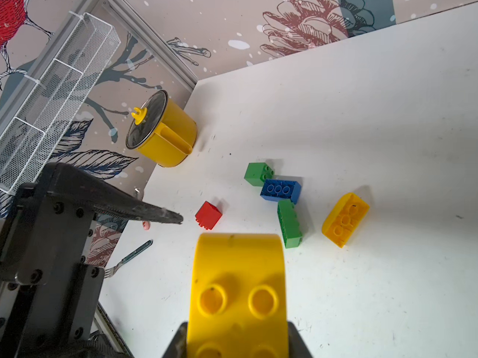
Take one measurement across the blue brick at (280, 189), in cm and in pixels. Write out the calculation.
Real size ≈ 6.6 cm
Edges: (262, 187), (299, 193)
Apparent size = √((299 - 262)² + (193 - 187)²) = 37 px
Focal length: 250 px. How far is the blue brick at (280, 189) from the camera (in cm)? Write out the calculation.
Depth = focal length · real size / apparent size = 250 · 6.6 / 37 = 44.6 cm
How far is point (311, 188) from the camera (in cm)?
40.7
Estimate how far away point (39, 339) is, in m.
0.163
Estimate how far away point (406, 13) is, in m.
0.439
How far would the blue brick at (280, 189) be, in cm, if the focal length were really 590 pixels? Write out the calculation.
Depth = focal length · real size / apparent size = 590 · 6.6 / 37 = 105.2 cm
